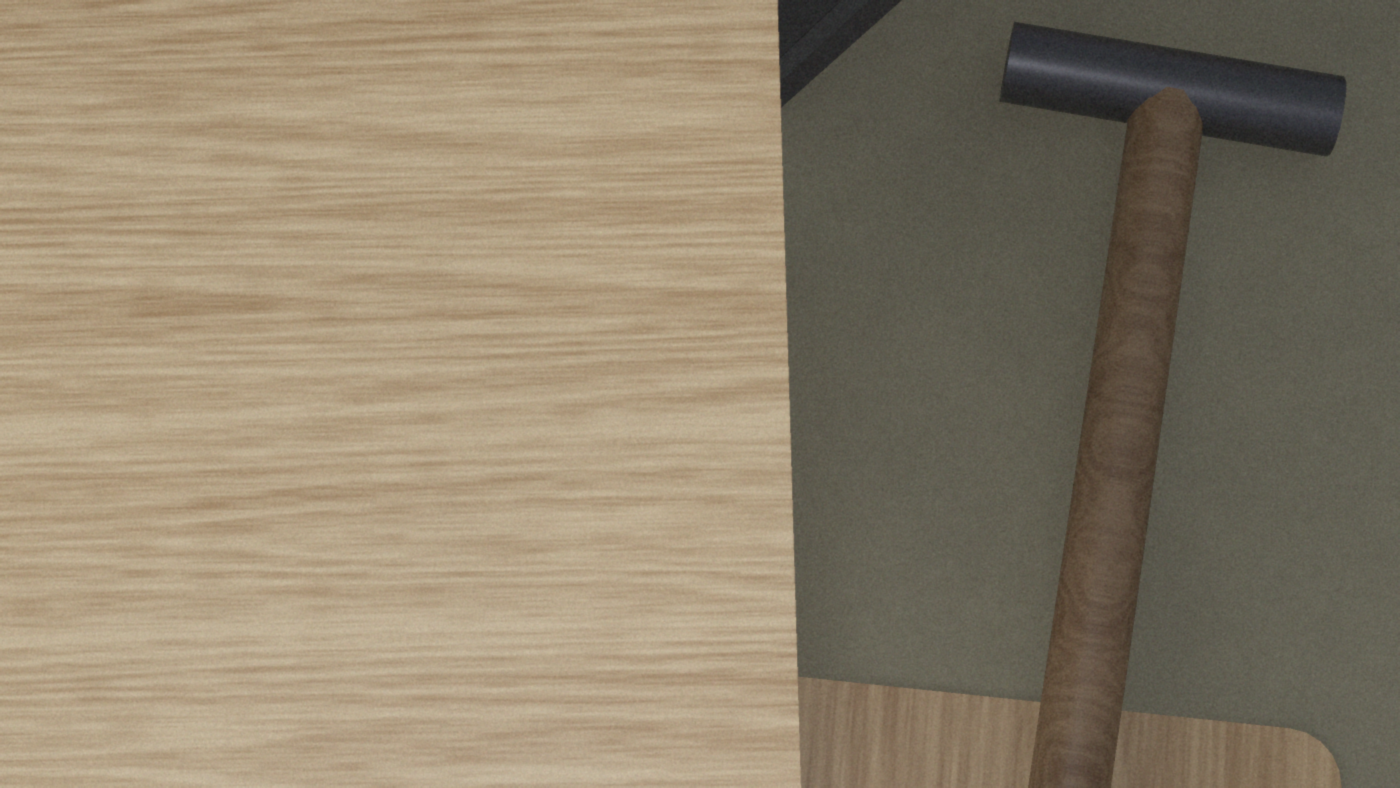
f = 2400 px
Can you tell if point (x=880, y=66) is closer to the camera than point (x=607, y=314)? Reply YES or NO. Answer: NO
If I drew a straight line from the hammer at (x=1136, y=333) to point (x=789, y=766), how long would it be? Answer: about 14.8 inches
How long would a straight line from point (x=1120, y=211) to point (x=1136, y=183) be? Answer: about 0.4 inches
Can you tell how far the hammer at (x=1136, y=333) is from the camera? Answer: about 30.1 inches
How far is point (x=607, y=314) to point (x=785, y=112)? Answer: about 15.1 inches
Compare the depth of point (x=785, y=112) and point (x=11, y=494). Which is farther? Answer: point (x=785, y=112)
